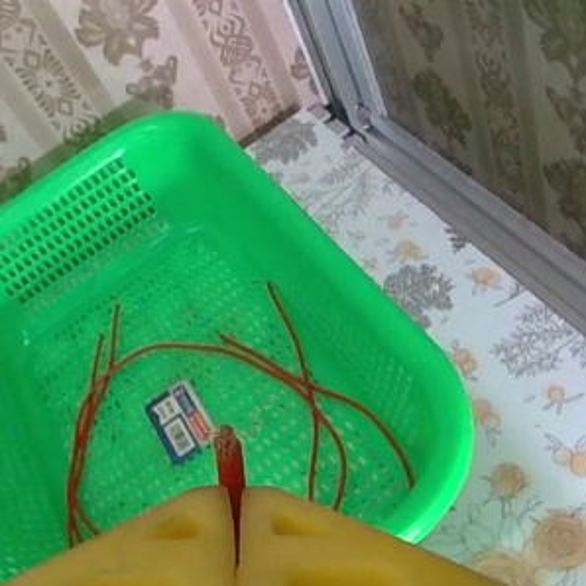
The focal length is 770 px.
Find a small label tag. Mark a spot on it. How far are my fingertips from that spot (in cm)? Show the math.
Where the fingertips would meet: pixel (235, 528), depth ≈ 9.3 cm
Small label tag: pixel (177, 417), depth ≈ 50.9 cm
Forward = object depth - fingertip depth = 50.9 - 9.3 = 41.6 cm
Right of the fingertips ≈ -3.3 cm
Down from the fingertips ≈ 8.5 cm
Distance = √(forward² + right² + down²) = √(41.6² + (-3.3)² + 8.5²) = 42.6 cm
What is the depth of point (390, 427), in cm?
44.5
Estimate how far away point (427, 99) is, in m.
0.594
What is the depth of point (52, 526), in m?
0.473
